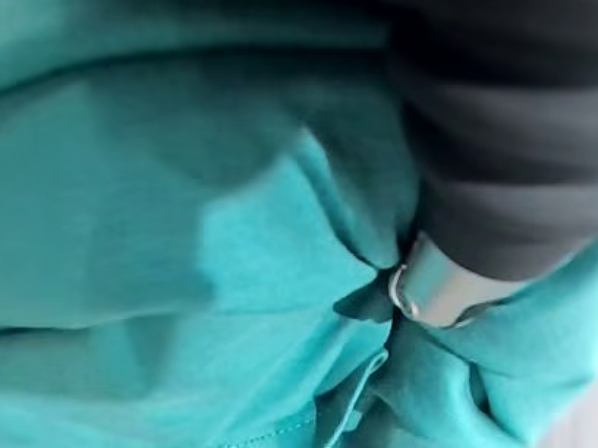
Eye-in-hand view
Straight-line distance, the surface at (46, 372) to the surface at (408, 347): 8.6 centimeters.
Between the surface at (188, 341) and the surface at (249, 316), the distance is 1.4 centimeters.
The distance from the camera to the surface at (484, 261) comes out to 7.7 centimeters.
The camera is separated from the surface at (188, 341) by 8.6 centimeters.
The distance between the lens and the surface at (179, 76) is 7.4 centimeters.
